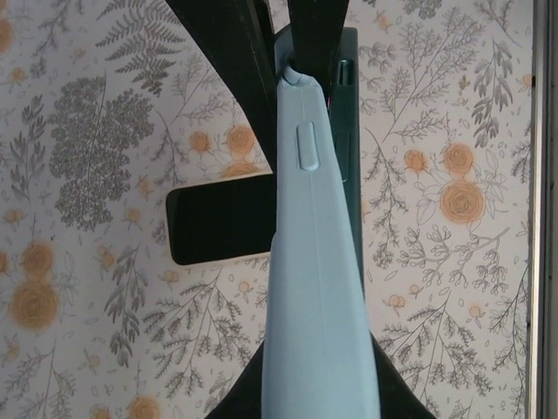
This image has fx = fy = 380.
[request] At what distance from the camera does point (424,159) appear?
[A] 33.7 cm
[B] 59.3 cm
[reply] A
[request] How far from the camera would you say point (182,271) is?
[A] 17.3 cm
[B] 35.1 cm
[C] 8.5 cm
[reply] B
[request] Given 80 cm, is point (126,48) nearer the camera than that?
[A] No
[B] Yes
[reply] B
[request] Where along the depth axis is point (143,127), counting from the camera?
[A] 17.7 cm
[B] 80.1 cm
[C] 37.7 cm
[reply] C
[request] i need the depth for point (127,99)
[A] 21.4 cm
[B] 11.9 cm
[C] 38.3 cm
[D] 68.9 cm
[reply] C
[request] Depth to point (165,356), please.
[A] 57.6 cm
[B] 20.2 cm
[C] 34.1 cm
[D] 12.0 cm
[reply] C
